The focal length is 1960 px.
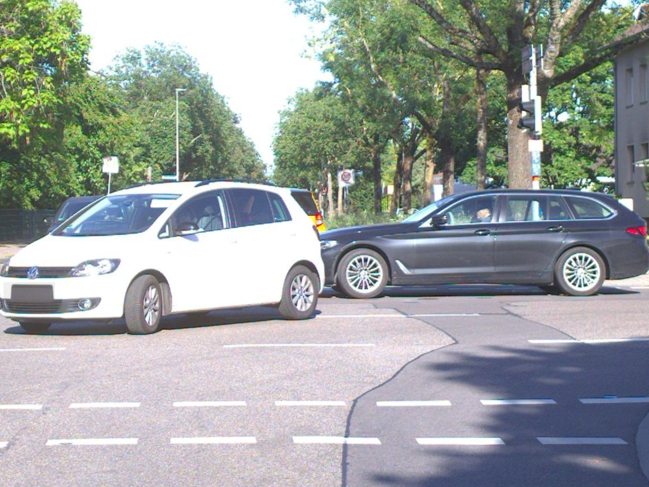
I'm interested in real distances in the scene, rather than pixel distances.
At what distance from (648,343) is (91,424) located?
7.71 meters

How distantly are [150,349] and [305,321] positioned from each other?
12.8 feet

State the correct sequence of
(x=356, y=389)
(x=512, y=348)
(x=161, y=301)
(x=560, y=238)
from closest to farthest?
(x=356, y=389) → (x=512, y=348) → (x=161, y=301) → (x=560, y=238)

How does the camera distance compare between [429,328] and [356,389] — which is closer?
[356,389]

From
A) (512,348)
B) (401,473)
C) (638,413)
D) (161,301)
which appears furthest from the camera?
(161,301)

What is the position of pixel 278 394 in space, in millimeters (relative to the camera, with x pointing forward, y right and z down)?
(14186, -336, 1084)

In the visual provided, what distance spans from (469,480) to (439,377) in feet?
16.9

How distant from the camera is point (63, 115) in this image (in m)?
55.3

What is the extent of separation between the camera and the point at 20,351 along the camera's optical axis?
18.5 meters

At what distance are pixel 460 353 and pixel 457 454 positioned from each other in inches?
259

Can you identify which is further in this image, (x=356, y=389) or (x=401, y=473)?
(x=356, y=389)

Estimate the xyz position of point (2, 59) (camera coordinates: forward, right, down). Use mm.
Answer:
(53079, -8761, -4958)

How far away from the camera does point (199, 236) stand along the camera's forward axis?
68.0ft

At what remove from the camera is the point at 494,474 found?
10.3 m

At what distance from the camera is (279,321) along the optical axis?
2209cm

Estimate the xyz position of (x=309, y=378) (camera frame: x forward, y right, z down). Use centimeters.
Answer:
(1516, -12, 104)

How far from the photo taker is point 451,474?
10500 millimetres

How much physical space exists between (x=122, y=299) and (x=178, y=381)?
16.2 ft

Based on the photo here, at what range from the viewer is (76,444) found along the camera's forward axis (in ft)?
37.7

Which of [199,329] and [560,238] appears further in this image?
[560,238]

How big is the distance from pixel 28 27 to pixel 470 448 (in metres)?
42.9

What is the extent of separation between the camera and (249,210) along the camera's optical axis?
21520 millimetres

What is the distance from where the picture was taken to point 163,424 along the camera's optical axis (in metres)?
12.3
